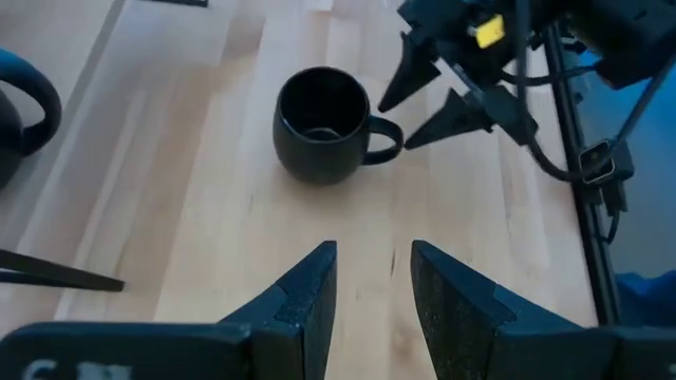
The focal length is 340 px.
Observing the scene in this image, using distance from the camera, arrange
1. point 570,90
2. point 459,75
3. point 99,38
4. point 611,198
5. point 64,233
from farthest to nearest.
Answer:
point 570,90 > point 99,38 > point 611,198 > point 64,233 > point 459,75

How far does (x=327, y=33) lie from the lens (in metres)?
0.490

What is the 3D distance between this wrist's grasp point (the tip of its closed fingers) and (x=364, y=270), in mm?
268

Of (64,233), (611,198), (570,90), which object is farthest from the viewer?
(570,90)

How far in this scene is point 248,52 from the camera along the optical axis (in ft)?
1.525

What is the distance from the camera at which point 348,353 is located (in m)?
0.337

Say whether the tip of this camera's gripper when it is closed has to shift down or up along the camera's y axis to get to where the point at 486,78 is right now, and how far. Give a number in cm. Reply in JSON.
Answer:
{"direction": "up", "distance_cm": 11.3}

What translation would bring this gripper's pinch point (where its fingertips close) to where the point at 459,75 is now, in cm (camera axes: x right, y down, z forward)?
(9.2, -12.1, 18.3)

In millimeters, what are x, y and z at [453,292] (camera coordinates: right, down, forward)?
(24, 21, 73)

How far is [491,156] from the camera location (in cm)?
43.7

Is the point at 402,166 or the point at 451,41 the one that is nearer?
the point at 451,41

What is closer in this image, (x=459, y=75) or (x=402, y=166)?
(x=459, y=75)

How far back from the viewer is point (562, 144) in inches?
17.98

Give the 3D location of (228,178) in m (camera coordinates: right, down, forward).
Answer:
(-0.130, -0.017, 0.394)

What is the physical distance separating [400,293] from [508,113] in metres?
0.208

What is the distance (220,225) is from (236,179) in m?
0.056

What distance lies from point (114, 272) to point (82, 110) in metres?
0.210

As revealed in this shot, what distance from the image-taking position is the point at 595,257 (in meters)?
0.395

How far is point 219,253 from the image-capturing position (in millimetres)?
361

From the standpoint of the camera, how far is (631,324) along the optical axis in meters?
0.367

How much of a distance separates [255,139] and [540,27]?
12.17 inches

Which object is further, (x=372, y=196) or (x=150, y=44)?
(x=150, y=44)

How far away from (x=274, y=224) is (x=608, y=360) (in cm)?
35.8

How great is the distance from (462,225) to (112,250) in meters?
0.383

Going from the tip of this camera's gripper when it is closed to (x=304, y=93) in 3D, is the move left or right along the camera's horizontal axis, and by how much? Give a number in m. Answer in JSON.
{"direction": "left", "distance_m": 0.047}

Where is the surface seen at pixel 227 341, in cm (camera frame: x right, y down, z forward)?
(-1.2, 1.5, 3.5)

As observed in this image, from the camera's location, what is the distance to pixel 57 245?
1.146ft
